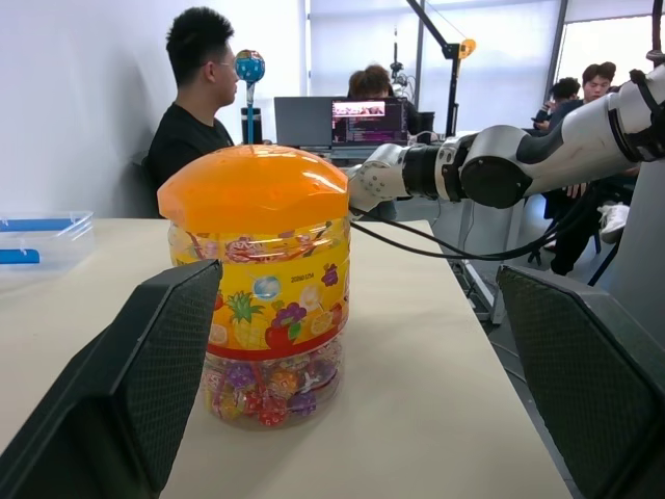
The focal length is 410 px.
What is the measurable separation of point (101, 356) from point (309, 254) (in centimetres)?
23.5

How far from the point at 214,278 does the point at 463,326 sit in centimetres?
42.1

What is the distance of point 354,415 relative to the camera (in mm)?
355

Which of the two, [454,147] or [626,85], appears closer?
[626,85]

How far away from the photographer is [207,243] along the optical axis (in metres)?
0.29

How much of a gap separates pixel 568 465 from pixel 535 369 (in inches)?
0.71

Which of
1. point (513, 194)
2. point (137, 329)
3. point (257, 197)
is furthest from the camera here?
point (513, 194)

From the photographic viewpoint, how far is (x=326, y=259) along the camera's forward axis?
0.997 feet

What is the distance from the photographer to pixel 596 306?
2.71 inches

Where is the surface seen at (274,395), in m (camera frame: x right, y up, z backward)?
(-0.047, -0.117, -0.330)

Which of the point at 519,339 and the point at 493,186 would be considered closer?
the point at 519,339

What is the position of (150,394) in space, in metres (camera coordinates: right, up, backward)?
(-0.028, -0.022, -0.063)

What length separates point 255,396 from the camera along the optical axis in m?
0.33

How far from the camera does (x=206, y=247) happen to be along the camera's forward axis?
291 mm

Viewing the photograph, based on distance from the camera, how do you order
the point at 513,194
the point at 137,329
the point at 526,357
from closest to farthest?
the point at 137,329
the point at 526,357
the point at 513,194

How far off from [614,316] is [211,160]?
0.878ft

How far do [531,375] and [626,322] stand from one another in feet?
0.09

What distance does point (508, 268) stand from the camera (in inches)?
4.01

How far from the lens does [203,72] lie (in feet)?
3.74

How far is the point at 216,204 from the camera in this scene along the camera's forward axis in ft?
0.90

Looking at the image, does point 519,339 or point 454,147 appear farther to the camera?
point 454,147

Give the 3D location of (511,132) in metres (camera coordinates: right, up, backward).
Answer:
(0.168, 0.112, -0.383)

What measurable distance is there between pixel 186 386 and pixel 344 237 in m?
0.25
